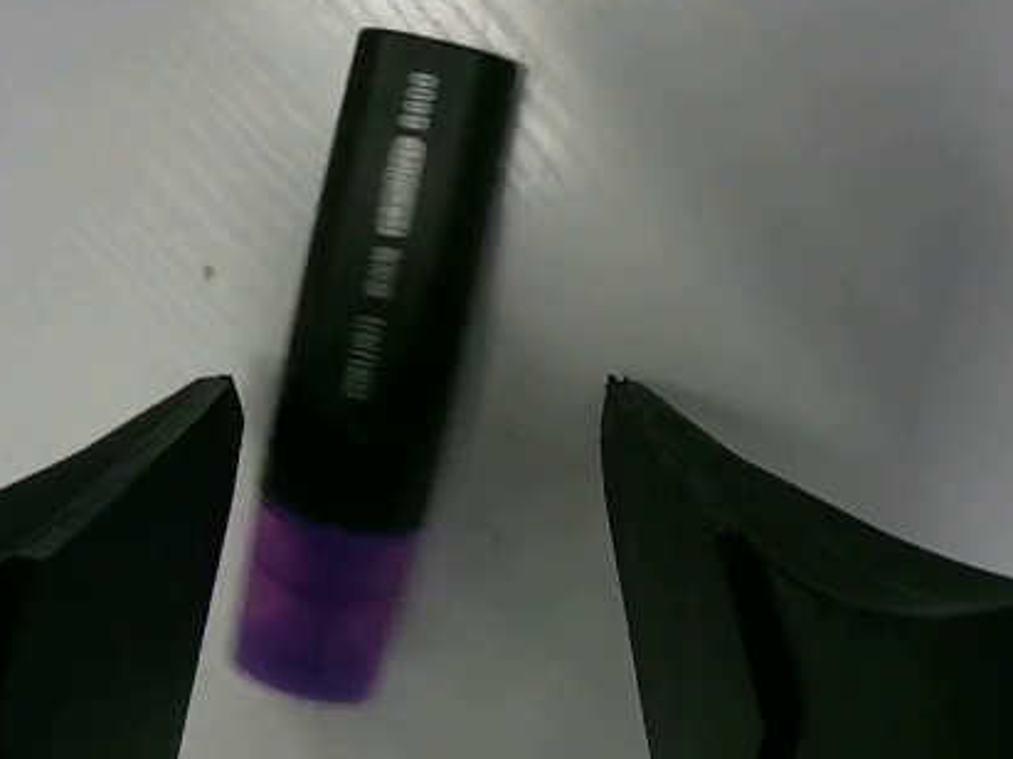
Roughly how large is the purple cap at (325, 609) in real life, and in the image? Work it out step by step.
Physical size ~ 2.4 cm
Endpoints: (246, 592), (391, 623)
Size in pixels = sqrt((391 - 246)**2 + (623 - 592)**2) = 148 px
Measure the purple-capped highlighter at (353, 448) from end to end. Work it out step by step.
Physical size ~ 10.2 cm
Endpoints: (299, 696), (442, 44)
Size in pixels = sqrt((442 - 299)**2 + (696 - 44)**2) = 667 px
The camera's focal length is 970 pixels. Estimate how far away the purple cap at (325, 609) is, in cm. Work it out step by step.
Depth = focal length * physical size / size in pixels = 970 * 2.4 / 148 = 15.7 cm
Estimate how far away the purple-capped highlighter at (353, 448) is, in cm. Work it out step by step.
Depth = focal length * physical size / size in pixels = 970 * 10.2 / 667 = 14.8 cm
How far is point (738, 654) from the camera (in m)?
0.080
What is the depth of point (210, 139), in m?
0.153
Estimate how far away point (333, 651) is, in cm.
15.2
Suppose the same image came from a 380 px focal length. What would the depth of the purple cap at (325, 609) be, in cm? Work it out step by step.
Depth = focal length * physical size / size in pixels = 380 * 2.4 / 148 = 6.2 cm
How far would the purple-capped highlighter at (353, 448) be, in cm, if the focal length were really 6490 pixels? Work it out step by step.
Depth = focal length * physical size / size in pixels = 6490 * 10.2 / 667 = 99.2 cm
